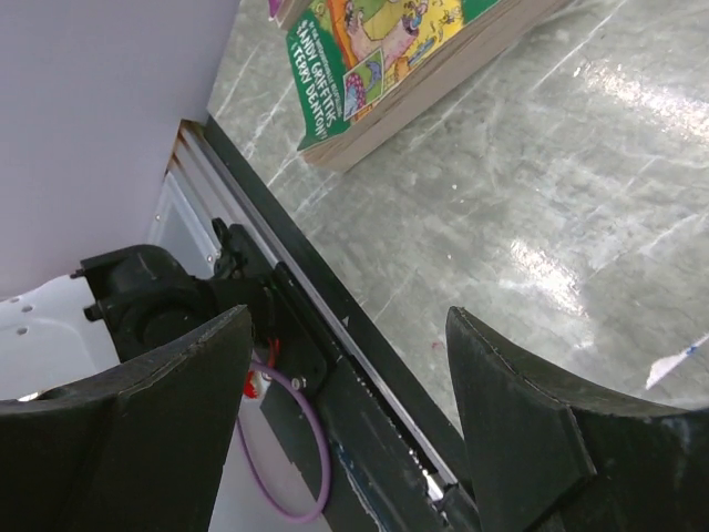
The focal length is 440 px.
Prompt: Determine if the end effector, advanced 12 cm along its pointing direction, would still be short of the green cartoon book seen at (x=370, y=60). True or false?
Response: true

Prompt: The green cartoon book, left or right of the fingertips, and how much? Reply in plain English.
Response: The arm's lateral step to align the jaws with the green cartoon book is 0.8 cm to the right.

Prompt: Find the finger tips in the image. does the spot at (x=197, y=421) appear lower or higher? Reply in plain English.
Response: In the image, the spot at (x=197, y=421) appears lower than the finger tips.

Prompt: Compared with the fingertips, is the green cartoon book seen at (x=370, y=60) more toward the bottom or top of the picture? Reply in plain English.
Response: The green cartoon book seen at (x=370, y=60) is nearer the top of the picture than the fingertips.

